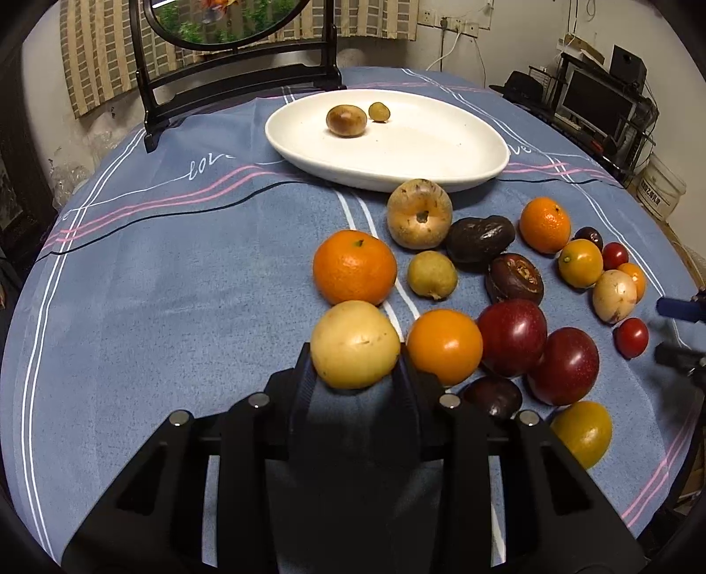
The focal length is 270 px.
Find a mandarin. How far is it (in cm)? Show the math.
Position in the image: (354, 267)
Edges: (312, 267), (397, 267)
Size in the image = 397 − 312 = 85 px
True size ≈ 4.3 cm
Depth = focal length × true size / size in the image = 270 × 4.3 / 85 = 13.7 cm
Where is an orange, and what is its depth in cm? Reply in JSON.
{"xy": [445, 347], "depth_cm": 10.4}
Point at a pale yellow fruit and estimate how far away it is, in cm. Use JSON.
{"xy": [355, 343], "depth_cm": 9.9}
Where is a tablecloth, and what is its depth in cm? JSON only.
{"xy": [177, 274], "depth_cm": 15.8}
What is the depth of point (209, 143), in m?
0.27
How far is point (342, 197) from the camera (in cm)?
19.5
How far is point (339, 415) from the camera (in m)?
0.11
